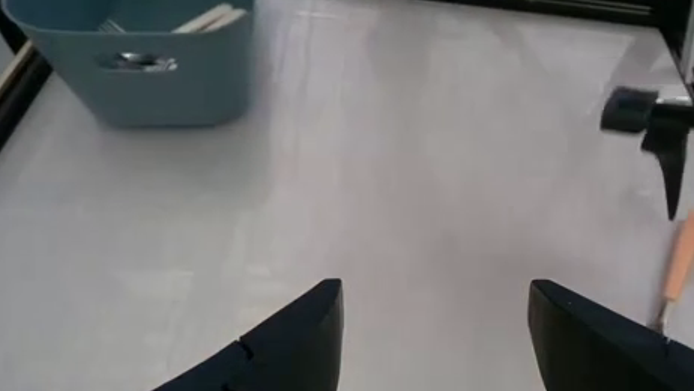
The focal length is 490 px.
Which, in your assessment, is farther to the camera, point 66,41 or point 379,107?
point 379,107

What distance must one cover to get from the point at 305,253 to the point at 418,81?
0.871 ft

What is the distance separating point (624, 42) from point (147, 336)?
69.2 centimetres

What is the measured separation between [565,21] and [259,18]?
42.8cm

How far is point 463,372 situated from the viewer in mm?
372

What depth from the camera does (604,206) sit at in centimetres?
48.0

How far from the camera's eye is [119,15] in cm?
57.5

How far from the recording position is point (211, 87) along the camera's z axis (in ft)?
1.49

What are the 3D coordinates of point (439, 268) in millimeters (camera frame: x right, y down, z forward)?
(84, 66, 429)

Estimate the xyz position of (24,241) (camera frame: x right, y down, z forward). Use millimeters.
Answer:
(-264, 39, 422)

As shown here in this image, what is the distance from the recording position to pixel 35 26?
426 millimetres

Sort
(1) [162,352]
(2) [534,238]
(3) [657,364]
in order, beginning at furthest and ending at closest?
1. (2) [534,238]
2. (1) [162,352]
3. (3) [657,364]

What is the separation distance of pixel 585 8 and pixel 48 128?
679 millimetres

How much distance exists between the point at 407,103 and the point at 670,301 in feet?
1.09

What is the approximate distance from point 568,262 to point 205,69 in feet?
1.21

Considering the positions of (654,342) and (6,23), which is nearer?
(654,342)

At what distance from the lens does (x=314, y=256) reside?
431 mm

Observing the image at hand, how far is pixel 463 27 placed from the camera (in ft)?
2.15

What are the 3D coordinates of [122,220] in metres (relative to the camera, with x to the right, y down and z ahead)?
(-0.194, 0.022, 0.440)

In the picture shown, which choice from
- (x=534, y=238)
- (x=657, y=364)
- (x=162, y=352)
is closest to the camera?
(x=657, y=364)

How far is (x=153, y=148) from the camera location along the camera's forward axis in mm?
490

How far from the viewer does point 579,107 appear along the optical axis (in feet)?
1.87
